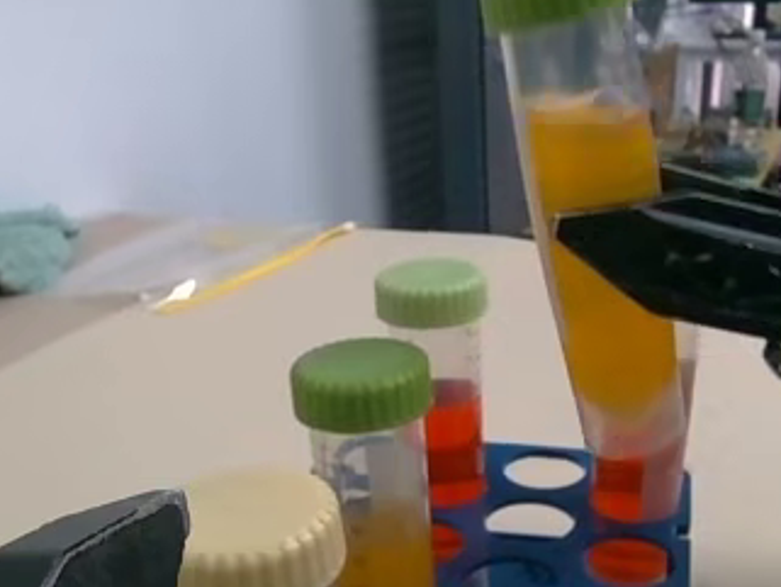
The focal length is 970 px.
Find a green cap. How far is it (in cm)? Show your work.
Pixel: (361, 386)
Endpoints: (293, 386), (431, 386)
Size in pixels = 431 - 293 = 138 px
True size ≈ 3.2 cm
Depth = focal length * true size / size in pixels = 970 * 3.2 / 138 = 22.5 cm
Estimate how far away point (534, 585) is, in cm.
27.4
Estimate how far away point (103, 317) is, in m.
0.653
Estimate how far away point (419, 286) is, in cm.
27.9
